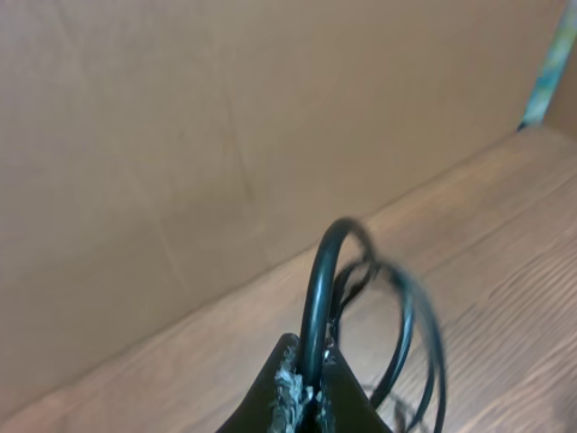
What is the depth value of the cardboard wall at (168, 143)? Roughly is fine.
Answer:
463 mm
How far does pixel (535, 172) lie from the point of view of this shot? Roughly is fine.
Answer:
792 mm
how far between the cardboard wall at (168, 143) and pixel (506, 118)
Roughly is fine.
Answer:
741 mm
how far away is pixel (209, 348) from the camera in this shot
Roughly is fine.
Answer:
624 mm
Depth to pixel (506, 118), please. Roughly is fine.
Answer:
838 mm
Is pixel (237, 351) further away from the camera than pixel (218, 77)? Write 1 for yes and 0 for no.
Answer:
1
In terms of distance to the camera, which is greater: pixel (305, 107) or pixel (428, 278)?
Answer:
pixel (428, 278)
